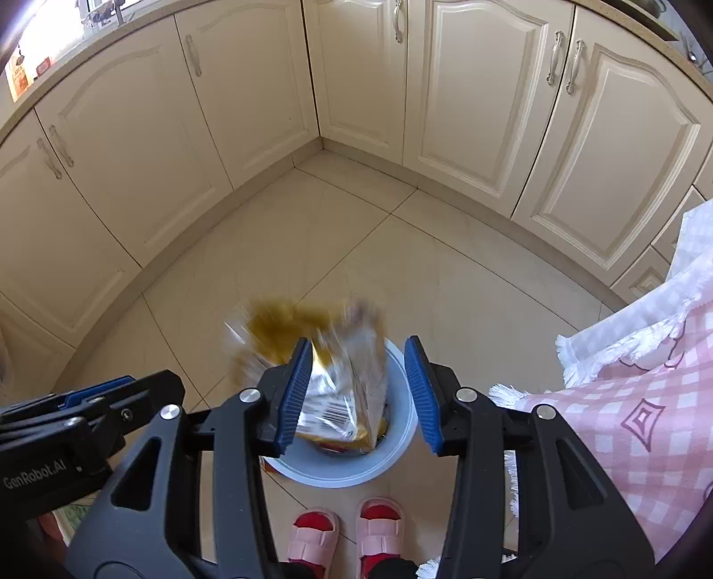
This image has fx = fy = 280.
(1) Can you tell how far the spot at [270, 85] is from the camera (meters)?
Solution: 0.742
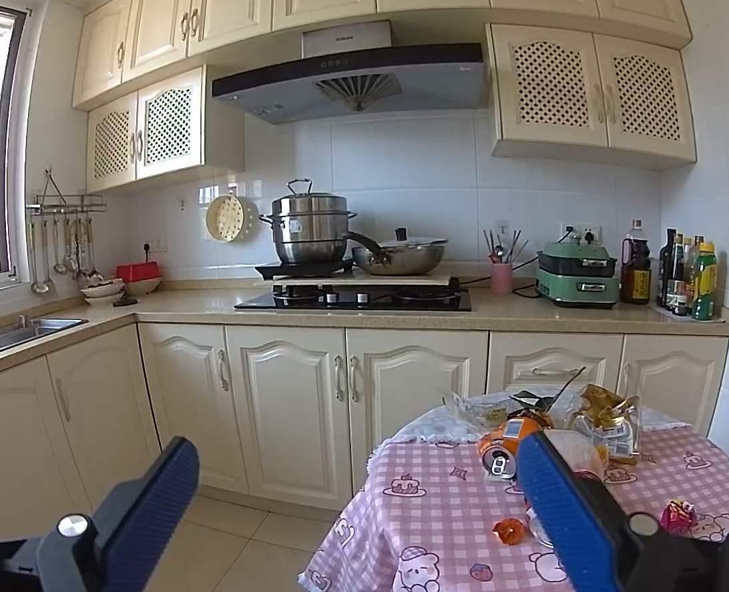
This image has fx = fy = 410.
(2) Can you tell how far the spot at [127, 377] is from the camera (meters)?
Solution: 1.327
